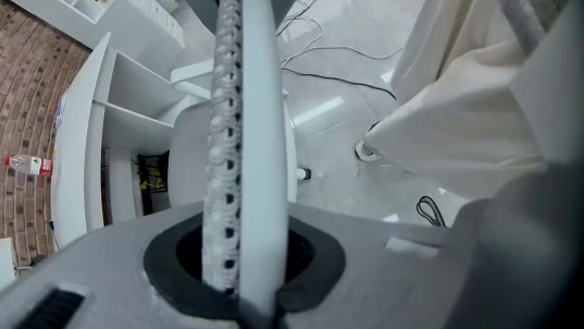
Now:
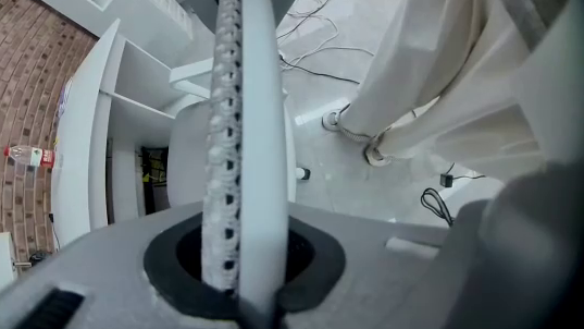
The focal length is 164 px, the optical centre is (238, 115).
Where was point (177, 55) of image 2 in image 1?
[169, 63]
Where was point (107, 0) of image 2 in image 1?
[99, 13]
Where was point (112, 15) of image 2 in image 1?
[104, 28]
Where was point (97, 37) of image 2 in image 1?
[90, 49]
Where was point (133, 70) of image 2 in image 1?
[125, 80]
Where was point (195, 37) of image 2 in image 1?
[186, 46]
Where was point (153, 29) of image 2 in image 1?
[145, 40]
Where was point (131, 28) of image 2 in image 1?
[121, 41]
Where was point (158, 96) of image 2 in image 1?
[151, 105]
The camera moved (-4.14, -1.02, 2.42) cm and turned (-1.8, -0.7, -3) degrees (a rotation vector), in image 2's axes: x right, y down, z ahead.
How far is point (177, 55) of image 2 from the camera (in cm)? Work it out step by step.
Match in image 1: (169, 63)
Lens distortion: small
Corrected for the turn = (169, 63) rotated by (1.8, 0.7, 3) degrees = (174, 54)
Shift in x = 174 - 177 = -3 px, too small to triangulate
Depth by eye ≈ 150.4 cm
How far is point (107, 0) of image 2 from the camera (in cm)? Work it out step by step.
Match in image 1: (99, 13)
Lens distortion: too large to triangulate
Depth by eye ≈ 99.0 cm
